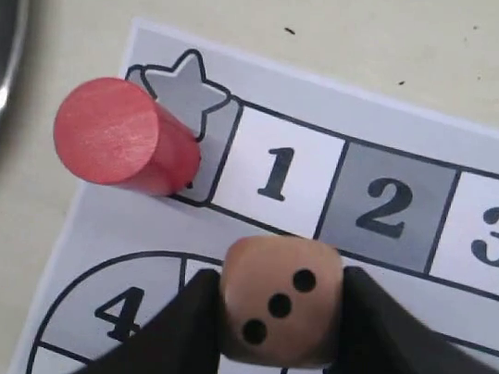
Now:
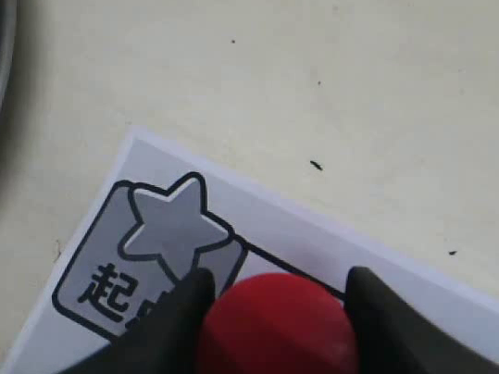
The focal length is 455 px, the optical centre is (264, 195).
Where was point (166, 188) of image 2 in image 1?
[170, 66]
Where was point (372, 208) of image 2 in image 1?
[338, 58]
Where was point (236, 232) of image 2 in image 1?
[232, 93]
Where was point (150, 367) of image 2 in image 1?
on the gripper
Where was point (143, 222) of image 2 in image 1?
[156, 96]
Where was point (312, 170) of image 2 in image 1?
[286, 35]
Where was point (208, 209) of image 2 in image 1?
[207, 78]
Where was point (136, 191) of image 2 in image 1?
[147, 72]
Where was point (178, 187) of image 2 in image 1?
[180, 63]
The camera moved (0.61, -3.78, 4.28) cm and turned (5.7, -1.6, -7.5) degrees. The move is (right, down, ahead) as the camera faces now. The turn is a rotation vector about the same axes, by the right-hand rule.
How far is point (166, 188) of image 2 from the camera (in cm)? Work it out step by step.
Match in image 1: (170, 66)
Lens distortion: small
With the camera's turn undone = (170, 66) rotated by (-5.7, 1.6, 7.5) degrees = (199, 104)
Disparity in y = 104 - 188 = -84 px
Pixels from centre = 104 - 195 = -91 px
Depth = (focal length · move down - pixels from centre · move ahead) / disparity = (455 · (-3.78) - (-91) · 4.28) / (-84) = (-1719.9 - (-389.48)) / (-84) = -1330.42 / (-84) = 15.8 cm
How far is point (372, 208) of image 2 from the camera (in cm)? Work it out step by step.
Match in image 1: (338, 58)
Lens distortion: small
With the camera's turn undone = (338, 58) rotated by (-5.7, 1.6, 7.5) degrees = (363, 117)
Disparity in y = 117 - 208 = -91 px
Pixels from centre = 117 - 195 = -78 px
Depth = (focal length · move down - pixels from centre · move ahead) / disparity = (455 · (-3.78) - (-78) · 4.28) / (-91) = (-1719.9 - (-333.84)) / (-91) = -1386.06 / (-91) = 15.2 cm
